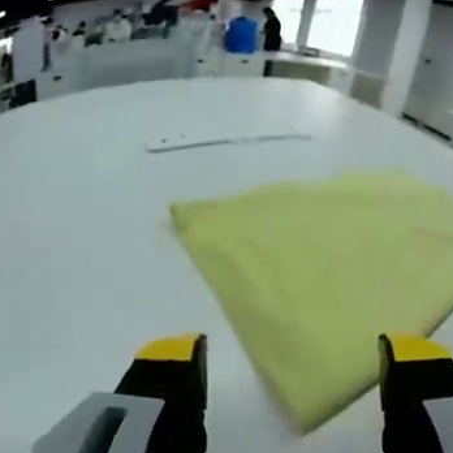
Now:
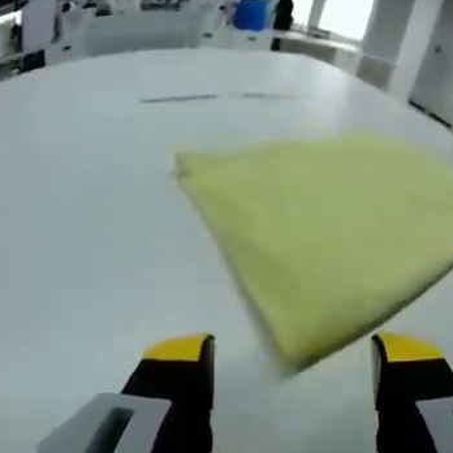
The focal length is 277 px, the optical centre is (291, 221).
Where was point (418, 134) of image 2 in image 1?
[435, 167]
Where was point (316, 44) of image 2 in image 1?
[308, 64]
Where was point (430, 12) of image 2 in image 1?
[418, 23]
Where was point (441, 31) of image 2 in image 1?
[431, 42]
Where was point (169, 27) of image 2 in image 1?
[161, 54]
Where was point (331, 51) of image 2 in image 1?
[324, 70]
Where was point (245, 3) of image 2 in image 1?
[234, 25]
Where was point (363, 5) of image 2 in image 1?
[351, 21]
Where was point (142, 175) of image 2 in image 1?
[155, 259]
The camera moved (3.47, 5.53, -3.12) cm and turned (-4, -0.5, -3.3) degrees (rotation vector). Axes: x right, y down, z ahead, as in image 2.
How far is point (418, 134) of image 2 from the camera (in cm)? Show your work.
In image 1: (435, 167)
Lens distortion: too large to triangulate
Depth by eye ≈ 51.0 cm
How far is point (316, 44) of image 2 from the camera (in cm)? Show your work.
In image 1: (308, 64)
Lens distortion: too large to triangulate
Depth by eye ≈ 263.9 cm
